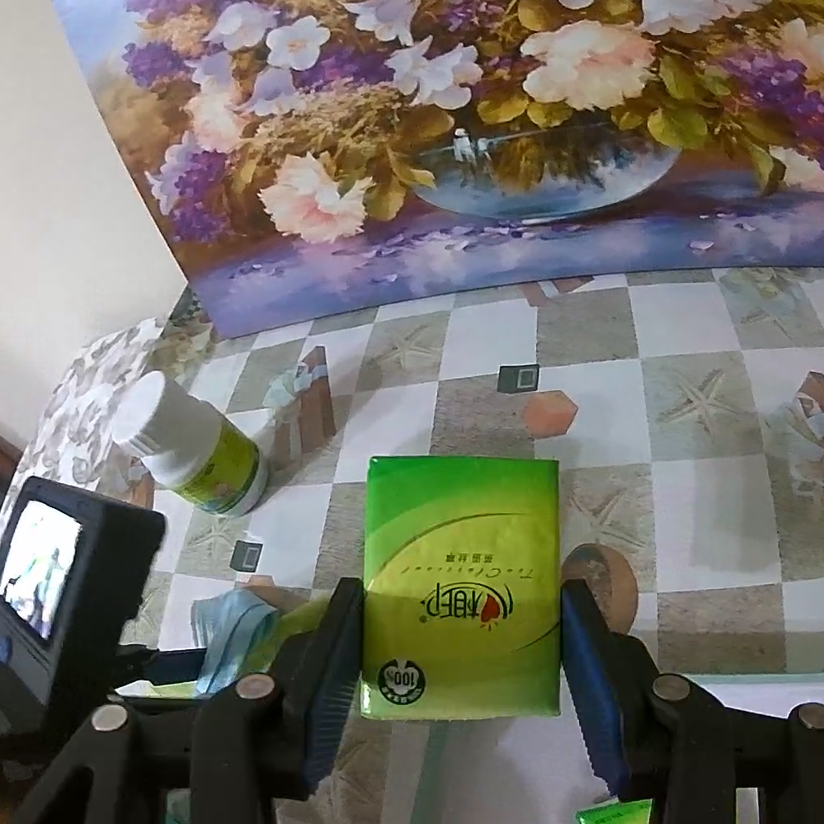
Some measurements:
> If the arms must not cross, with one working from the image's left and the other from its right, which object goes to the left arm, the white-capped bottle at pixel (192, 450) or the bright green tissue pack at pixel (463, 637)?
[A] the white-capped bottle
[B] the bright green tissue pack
A
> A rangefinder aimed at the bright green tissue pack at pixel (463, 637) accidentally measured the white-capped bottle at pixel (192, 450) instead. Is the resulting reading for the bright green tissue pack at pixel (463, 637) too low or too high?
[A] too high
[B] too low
A
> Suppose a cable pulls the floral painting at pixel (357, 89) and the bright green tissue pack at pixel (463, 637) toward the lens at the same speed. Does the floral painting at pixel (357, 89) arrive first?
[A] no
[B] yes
A
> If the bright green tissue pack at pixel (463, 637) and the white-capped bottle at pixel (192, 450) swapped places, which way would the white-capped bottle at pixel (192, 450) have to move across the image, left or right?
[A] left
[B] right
B
